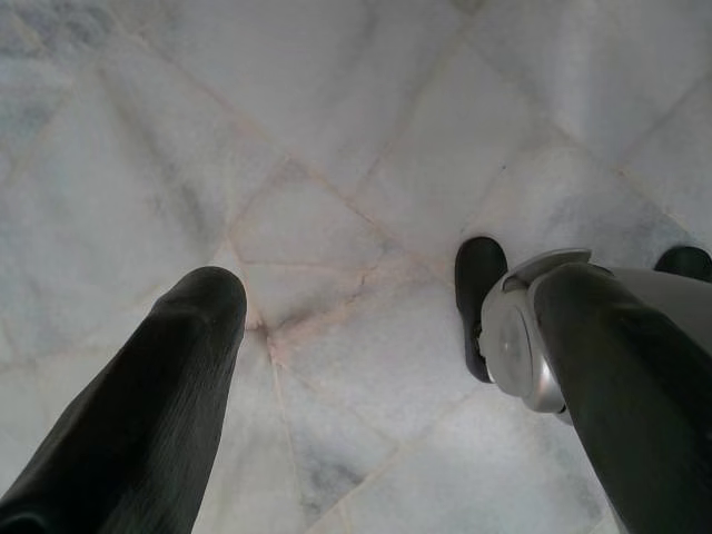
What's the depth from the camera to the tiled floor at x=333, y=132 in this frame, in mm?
585 mm.
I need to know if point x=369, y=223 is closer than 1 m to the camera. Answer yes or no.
Yes.
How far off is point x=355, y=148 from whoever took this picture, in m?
0.584 m.
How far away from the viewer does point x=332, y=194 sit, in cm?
59.1 cm.
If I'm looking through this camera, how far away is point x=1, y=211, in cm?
63.1 cm.
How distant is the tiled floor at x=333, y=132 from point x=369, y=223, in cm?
12.5 cm.
